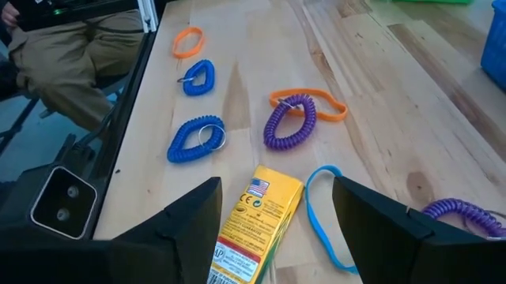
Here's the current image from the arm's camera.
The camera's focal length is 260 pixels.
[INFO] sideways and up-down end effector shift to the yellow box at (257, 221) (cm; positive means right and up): [-1.1, -5.5]
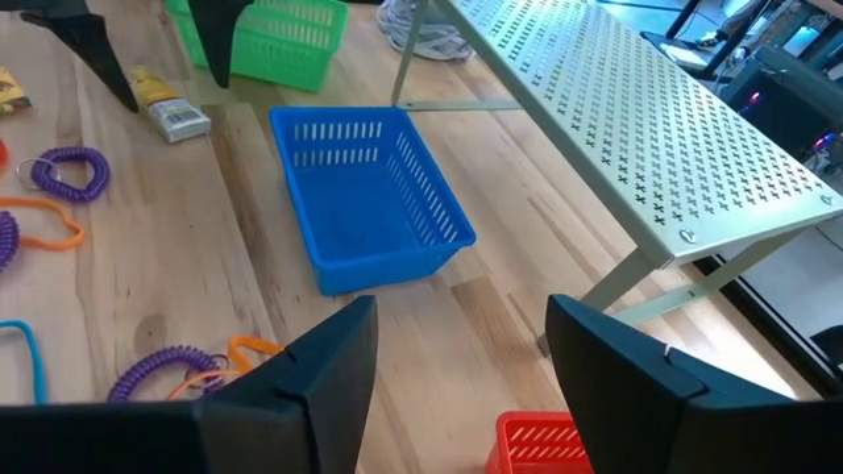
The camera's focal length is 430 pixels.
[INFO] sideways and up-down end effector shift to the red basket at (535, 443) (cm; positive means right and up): [4.9, -14.1]
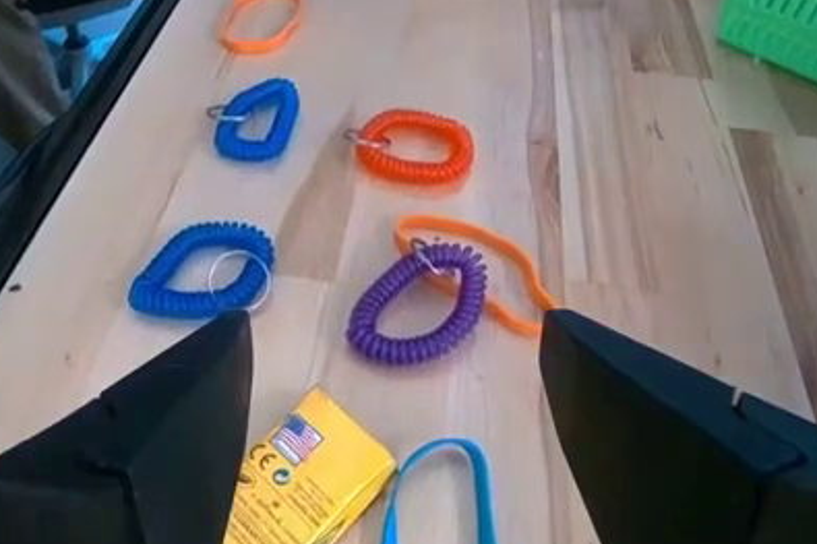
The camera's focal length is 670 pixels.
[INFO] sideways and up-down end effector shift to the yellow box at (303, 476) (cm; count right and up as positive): [-2.5, -9.4]
